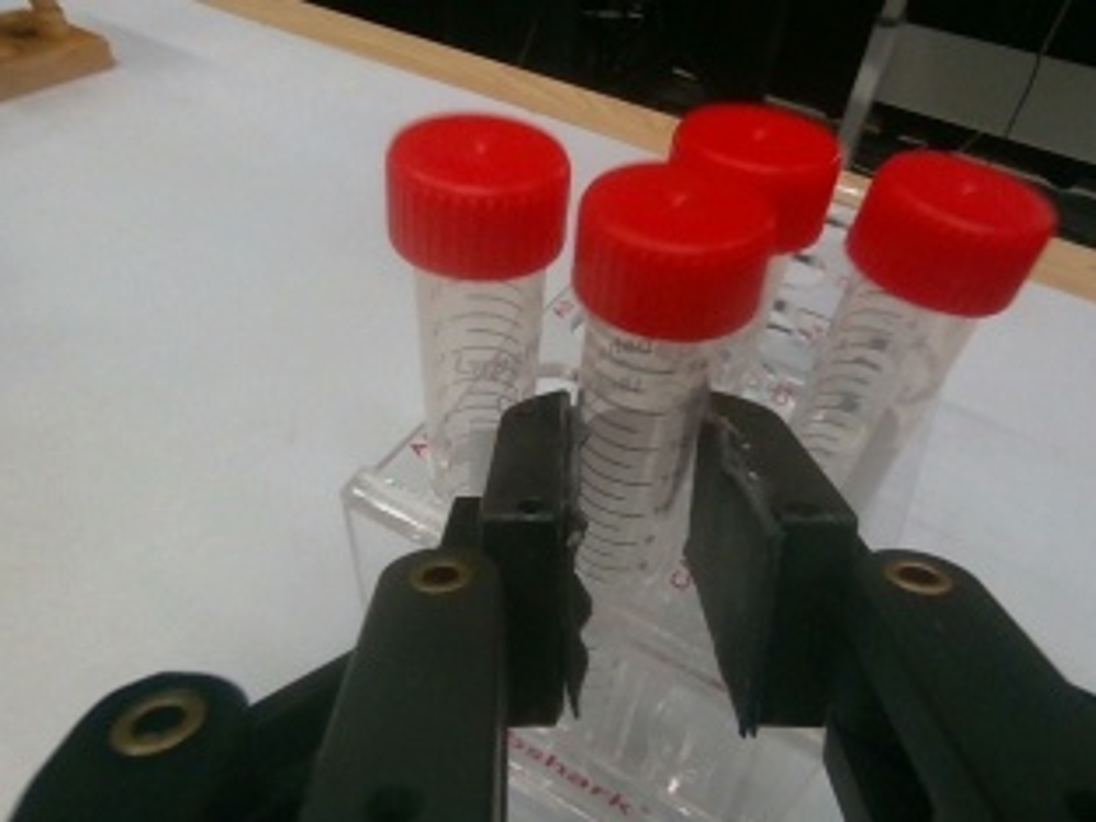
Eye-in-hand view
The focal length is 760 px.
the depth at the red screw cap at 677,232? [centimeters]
The depth is 6.1 centimeters.
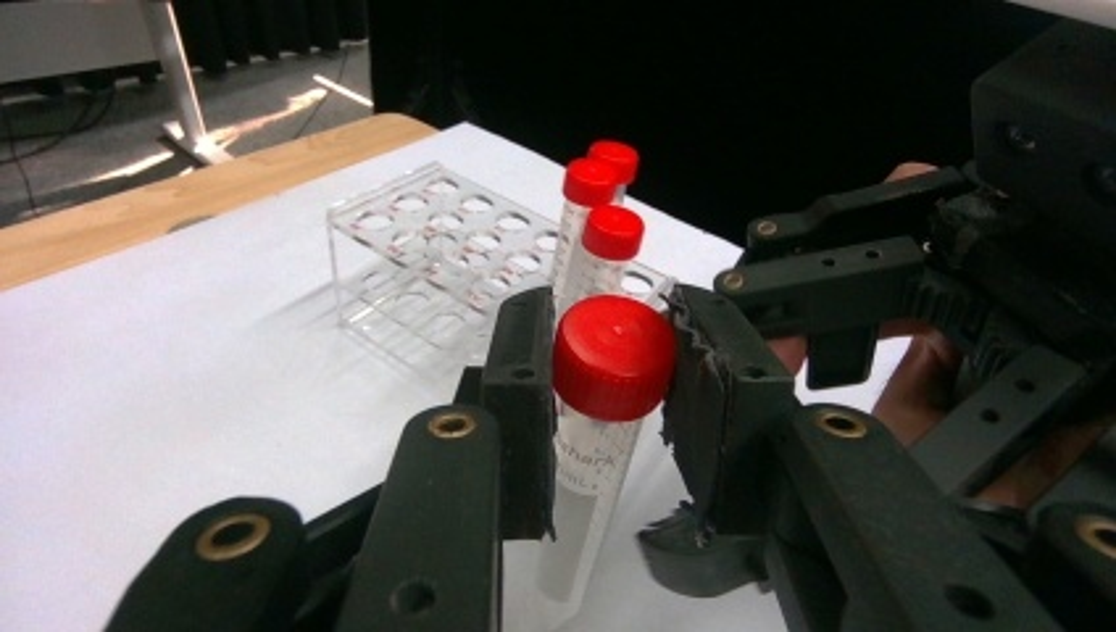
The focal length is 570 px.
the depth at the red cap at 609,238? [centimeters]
The depth is 19.3 centimeters.
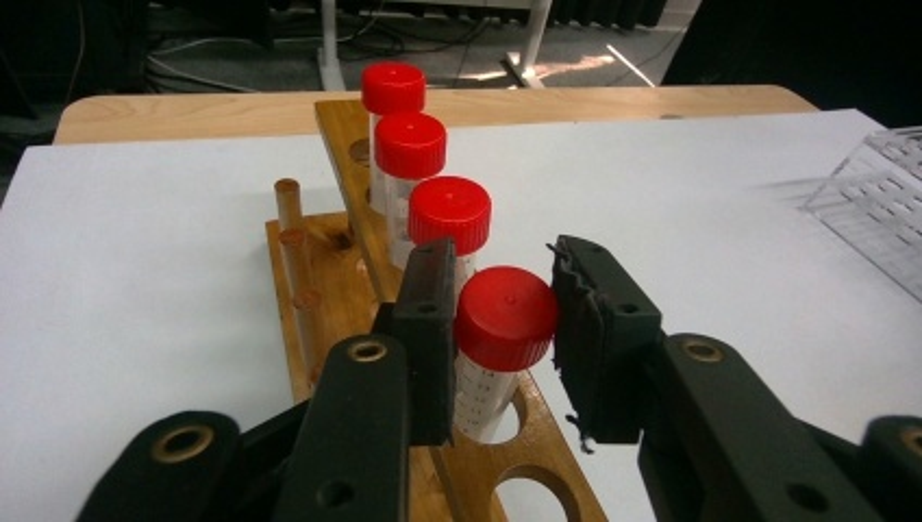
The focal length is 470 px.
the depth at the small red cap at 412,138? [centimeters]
The depth is 13.1 centimeters.
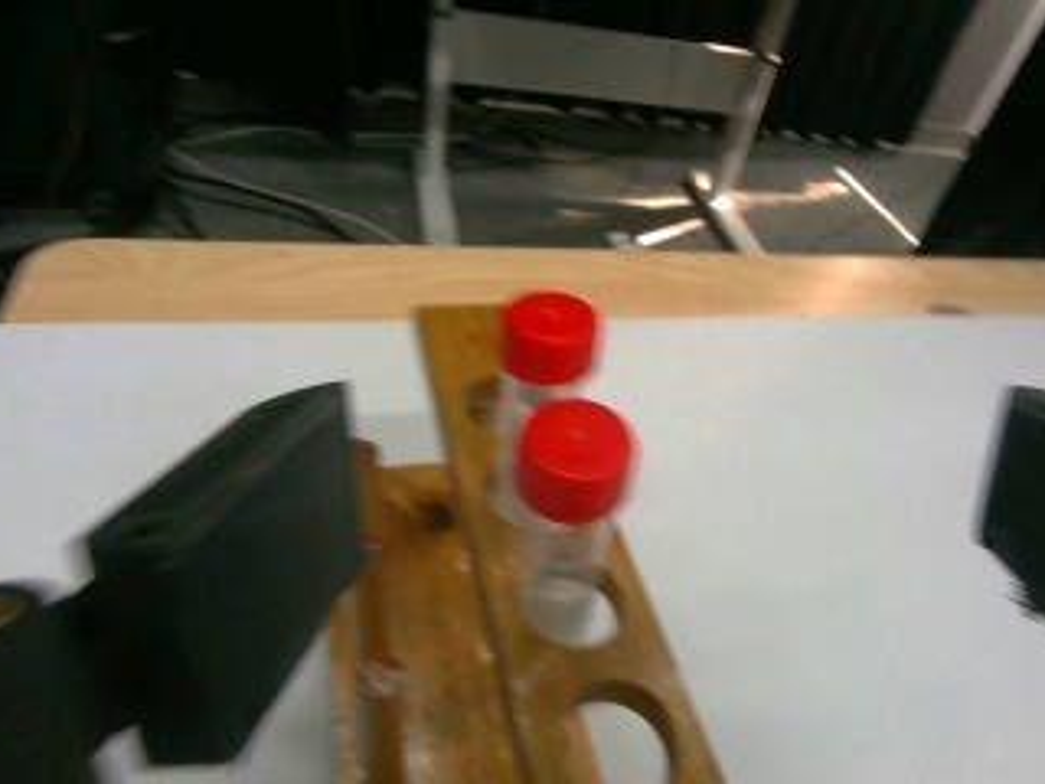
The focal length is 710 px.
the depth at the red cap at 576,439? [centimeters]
The depth is 12.0 centimeters.
